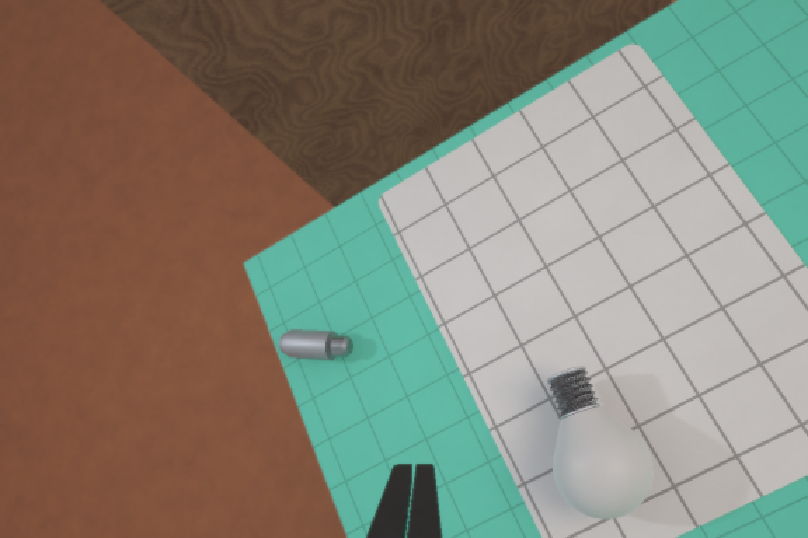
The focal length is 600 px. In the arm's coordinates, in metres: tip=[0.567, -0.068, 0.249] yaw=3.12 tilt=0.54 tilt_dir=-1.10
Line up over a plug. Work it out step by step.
Plug: at (314, 345)
Where the gripper would land: (542, 466)
Offset right in the picture ≈ -0.156 m
Offset up in the picture ≈ 0.085 m
Picture right, in the arm's axes = (cos(yaw), sin(yaw)) = (cos(3.12), sin(3.12)) = (-1.000, 0.022)
Picture up, in the arm's axes = (-sin(yaw), cos(yaw)) = (-0.022, -1.000)
Move = offset right × picture right + offset up × picture up = -0.156 × (-1.000, 0.022) + 0.085 × (-0.022, -1.000) = (0.154, -0.088) m
Target = tip + move = (0.567, -0.068) + (0.154, -0.088) = (0.721, -0.156) m
Length of the move = √(0.154² + (-0.088)²) = 0.177 m
Lined up already (within 0.02 m)? 0.177 ≥ 0.02, so no
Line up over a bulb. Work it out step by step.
Bulb: at (596, 453)
Where the gripper would land: (542, 466)
Offset right in the picture ≈ 0.037 m
Offset up in the picture ≈ 0.007 m
Picture right, in the arm's axes = (cos(yaw), sin(yaw)) = (cos(3.12), sin(3.12)) = (-1.000, 0.022)
Picture up, in the arm's axes = (-sin(yaw), cos(yaw)) = (-0.022, -1.000)
Move = offset right × picture right + offset up × picture up = 0.037 × (-1.000, 0.022) + 0.007 × (-0.022, -1.000) = (-0.037, -0.006) m
Target = tip + move = (0.567, -0.068) + (-0.037, -0.006) = (0.530, -0.074) m
Length of the move = √((-0.037)² + (-0.006)²) = 0.037 m
Lined up already (within 0.02 m)? 0.037 ≥ 0.02, so no
